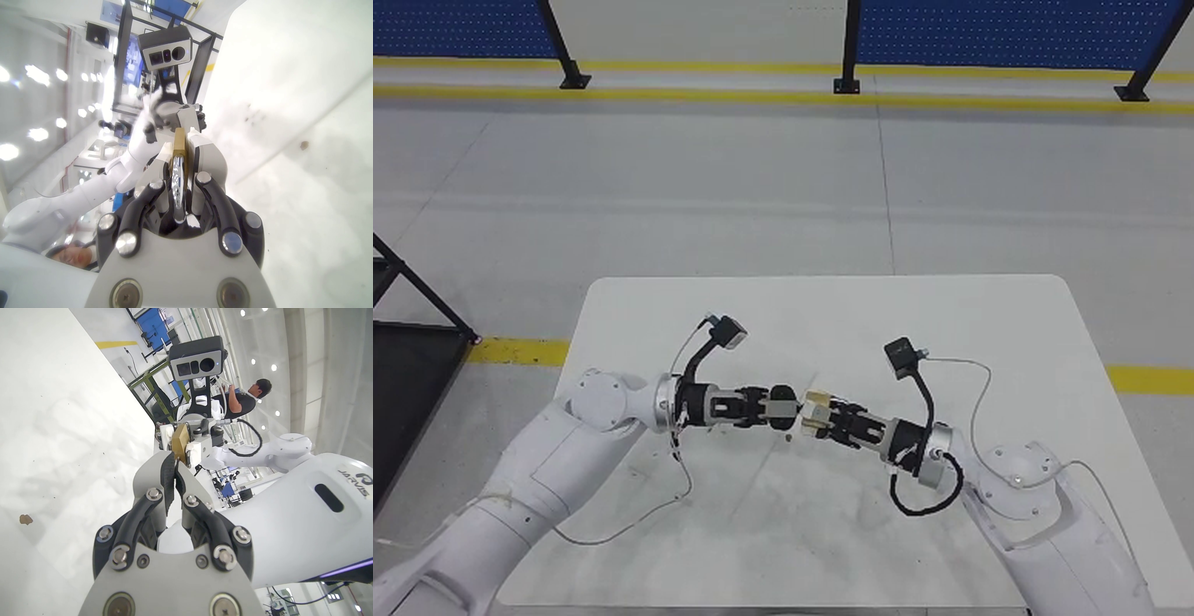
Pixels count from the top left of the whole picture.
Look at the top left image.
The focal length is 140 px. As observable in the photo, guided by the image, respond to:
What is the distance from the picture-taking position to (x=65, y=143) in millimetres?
4394

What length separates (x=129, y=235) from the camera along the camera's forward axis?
0.060 m

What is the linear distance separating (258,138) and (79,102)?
5.688 m

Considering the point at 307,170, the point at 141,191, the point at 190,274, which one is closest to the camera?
the point at 190,274

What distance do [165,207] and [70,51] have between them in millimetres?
5472

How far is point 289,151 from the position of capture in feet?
0.719

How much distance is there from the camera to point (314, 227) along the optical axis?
0.551 ft

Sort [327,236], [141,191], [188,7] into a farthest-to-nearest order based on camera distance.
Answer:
[188,7], [327,236], [141,191]

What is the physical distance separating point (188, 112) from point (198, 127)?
25 mm

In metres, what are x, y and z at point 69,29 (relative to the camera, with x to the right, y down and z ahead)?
(-3.041, -3.127, 3.482)

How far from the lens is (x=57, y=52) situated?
11.010 ft

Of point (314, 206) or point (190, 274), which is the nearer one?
point (190, 274)

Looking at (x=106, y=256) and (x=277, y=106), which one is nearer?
(x=106, y=256)

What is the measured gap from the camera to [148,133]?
0.208 m

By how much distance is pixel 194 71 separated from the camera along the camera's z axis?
5.316 ft

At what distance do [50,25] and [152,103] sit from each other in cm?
484.0

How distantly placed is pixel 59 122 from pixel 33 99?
3.454 ft

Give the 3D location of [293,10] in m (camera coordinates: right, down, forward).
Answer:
(0.214, -0.259, 0.237)

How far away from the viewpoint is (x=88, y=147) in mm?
4774

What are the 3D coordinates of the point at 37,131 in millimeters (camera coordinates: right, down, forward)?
(-3555, -362, 3243)

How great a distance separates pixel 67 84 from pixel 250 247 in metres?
5.476

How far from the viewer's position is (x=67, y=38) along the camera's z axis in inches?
139.65

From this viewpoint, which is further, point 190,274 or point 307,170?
point 307,170
